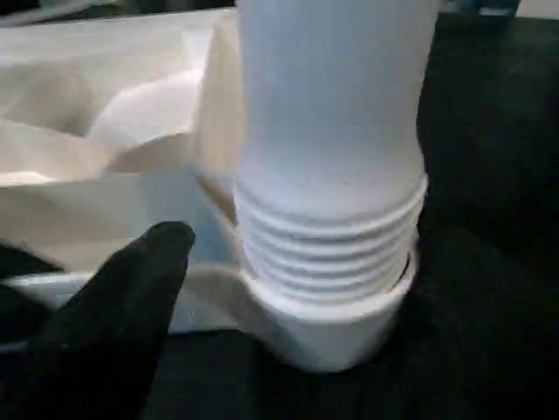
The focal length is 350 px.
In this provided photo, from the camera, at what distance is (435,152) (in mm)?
199

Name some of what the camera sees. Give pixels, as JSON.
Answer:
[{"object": "corner socket", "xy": [322, 324]}]
